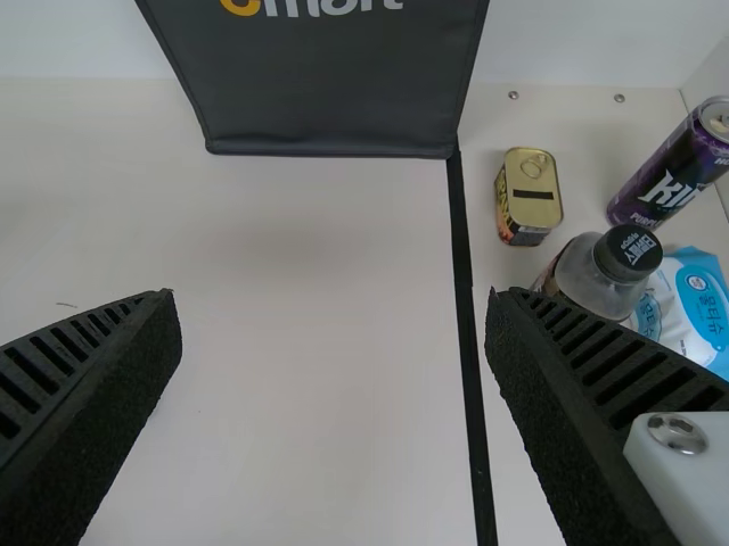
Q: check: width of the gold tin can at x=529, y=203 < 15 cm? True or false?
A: True
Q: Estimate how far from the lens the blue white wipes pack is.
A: ~41.4 cm
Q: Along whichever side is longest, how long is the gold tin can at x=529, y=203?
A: ~11.1 cm
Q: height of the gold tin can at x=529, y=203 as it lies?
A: ~4.5 cm
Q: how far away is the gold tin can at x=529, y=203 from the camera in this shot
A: ~46.6 cm
